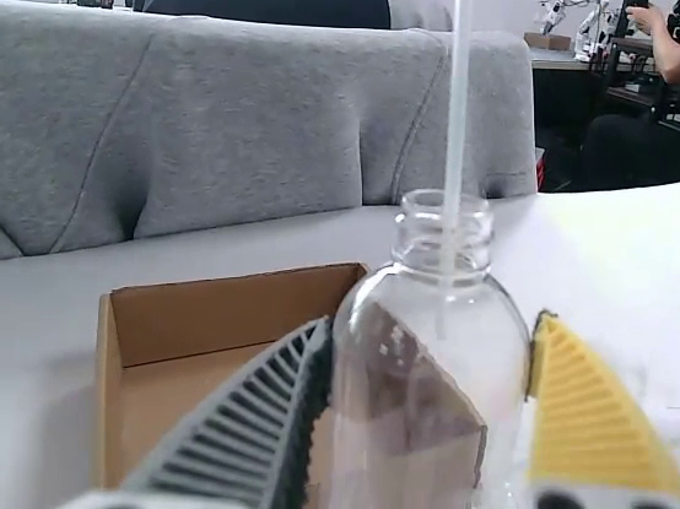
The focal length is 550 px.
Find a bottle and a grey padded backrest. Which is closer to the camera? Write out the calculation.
Bottle: at (432, 340), depth ≈ 10.8 cm
Grey padded backrest: at (149, 125), depth ≈ 42.2 cm
Compare the depths: 10.8 < 42.2
Closer to the camera: bottle
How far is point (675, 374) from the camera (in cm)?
38.1
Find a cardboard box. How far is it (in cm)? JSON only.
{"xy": [173, 340], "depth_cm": 35.2}
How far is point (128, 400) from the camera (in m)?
0.328
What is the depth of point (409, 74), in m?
0.538
